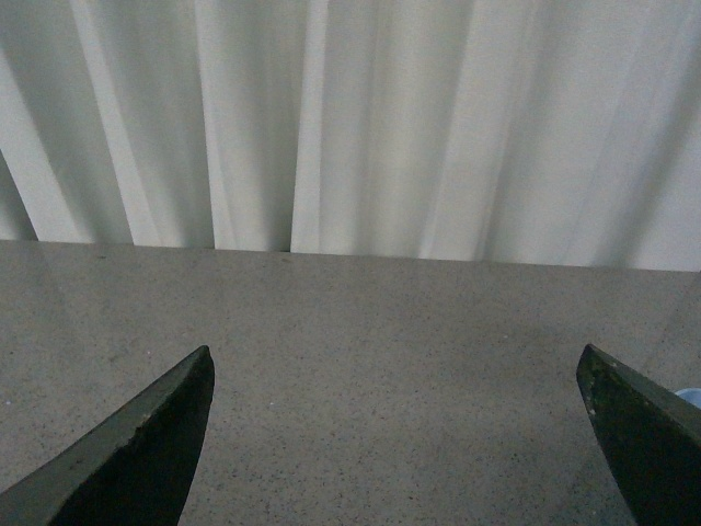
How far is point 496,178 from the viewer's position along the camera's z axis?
2.075 feet

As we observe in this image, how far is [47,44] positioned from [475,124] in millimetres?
572

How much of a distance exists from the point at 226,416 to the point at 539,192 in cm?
50.9

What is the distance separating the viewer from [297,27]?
55.9 cm

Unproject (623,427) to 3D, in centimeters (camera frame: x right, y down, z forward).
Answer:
(5.4, 3.1, 8.5)

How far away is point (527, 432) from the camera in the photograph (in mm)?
411

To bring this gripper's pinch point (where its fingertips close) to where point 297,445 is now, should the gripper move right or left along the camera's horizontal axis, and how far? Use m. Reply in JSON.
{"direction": "left", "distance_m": 0.057}

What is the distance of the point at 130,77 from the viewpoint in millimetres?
566

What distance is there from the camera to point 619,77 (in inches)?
20.97

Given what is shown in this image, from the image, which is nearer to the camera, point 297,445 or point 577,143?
point 297,445

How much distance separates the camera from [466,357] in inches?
19.76

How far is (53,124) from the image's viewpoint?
621mm

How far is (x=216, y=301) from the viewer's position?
1.933 feet

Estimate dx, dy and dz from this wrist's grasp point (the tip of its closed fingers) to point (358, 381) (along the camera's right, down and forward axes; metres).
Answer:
(0.000, 0.098, 0.364)

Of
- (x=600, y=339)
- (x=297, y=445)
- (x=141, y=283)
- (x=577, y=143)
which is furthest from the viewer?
(x=141, y=283)

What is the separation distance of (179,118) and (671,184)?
0.70m

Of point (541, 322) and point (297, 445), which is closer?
point (297, 445)

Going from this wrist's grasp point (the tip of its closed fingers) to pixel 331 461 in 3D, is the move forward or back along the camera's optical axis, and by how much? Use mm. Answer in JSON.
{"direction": "forward", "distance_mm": 280}

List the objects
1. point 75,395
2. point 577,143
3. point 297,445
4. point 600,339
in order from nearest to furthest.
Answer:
point 297,445 < point 75,395 < point 600,339 < point 577,143

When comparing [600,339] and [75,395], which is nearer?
[75,395]

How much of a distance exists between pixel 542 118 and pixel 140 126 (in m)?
0.55

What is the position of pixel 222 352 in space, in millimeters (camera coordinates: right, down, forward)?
(-146, 95, 502)

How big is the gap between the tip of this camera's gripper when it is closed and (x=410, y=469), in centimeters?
31.7

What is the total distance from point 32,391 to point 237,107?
40.8cm

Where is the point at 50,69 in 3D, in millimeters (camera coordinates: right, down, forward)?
(-405, -270, 586)

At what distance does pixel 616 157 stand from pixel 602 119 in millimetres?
62

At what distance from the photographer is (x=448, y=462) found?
1.255 feet
